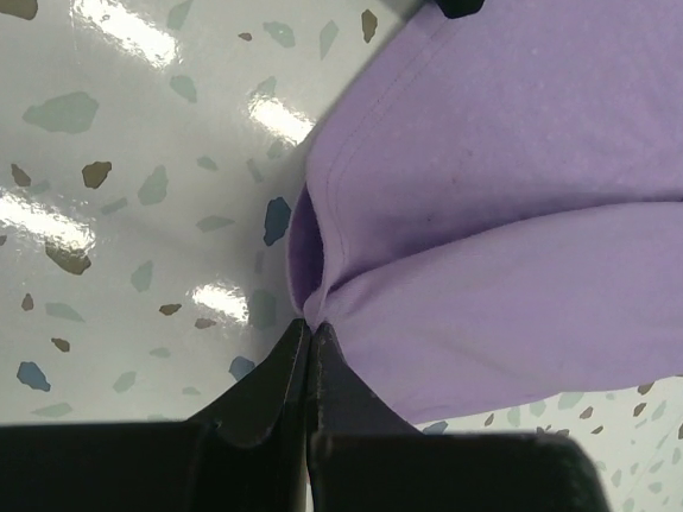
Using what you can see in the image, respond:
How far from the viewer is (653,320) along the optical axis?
11.34 inches

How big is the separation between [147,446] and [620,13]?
28.0 centimetres

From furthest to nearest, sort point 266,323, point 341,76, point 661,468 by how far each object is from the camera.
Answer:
point 661,468
point 266,323
point 341,76

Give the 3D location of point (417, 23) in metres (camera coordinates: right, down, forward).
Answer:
(0.033, -0.100, 0.198)

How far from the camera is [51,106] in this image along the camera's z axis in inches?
6.53

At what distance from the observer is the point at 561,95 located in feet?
0.75

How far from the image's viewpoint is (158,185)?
0.18 meters

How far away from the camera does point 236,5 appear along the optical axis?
0.578 ft

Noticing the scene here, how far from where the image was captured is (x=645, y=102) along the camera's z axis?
0.24m

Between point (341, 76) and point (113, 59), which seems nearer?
point (113, 59)

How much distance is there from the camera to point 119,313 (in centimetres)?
19.3

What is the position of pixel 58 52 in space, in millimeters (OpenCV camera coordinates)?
(-101, -73, 162)

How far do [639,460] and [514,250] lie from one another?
0.23 m

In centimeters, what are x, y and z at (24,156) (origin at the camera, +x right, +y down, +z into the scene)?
(-11.7, -3.7, 16.7)

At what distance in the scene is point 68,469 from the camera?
3.1 cm

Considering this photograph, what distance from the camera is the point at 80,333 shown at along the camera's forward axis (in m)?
0.19

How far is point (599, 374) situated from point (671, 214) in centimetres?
10.5

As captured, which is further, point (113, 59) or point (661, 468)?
point (661, 468)

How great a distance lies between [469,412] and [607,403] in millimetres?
115

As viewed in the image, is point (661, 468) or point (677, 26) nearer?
point (677, 26)

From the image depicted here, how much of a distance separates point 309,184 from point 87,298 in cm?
10.3

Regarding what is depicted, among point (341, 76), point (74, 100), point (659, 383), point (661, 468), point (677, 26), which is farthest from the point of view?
point (661, 468)

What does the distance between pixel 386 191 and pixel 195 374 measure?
0.12m
